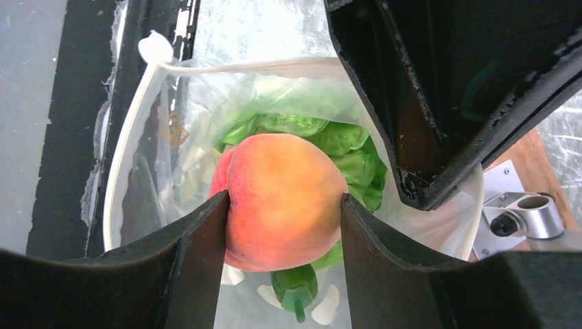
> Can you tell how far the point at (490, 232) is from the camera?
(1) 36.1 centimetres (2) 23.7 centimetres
1
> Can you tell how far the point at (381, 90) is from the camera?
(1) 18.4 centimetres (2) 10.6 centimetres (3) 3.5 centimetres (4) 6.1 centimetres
2
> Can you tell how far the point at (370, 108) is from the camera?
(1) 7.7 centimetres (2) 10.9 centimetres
2
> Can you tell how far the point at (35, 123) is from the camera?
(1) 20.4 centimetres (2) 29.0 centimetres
2
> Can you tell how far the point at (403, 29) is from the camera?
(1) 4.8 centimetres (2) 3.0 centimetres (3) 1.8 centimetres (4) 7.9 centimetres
4
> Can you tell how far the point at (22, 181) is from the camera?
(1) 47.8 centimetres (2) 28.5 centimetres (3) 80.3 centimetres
2
